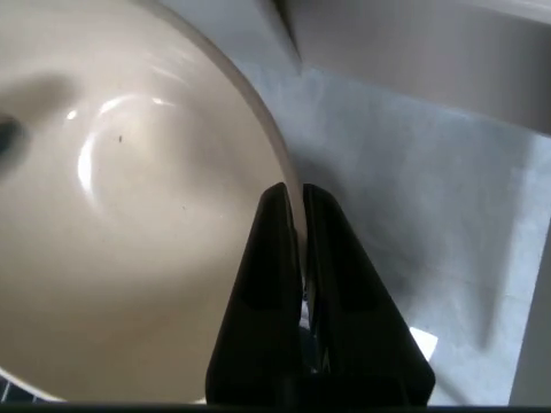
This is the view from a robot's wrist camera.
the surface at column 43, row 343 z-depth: 15 cm
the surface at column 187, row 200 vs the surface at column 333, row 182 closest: the surface at column 187, row 200
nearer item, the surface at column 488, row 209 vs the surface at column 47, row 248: the surface at column 47, row 248
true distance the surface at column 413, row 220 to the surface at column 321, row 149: 20 cm
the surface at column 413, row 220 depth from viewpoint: 64 cm
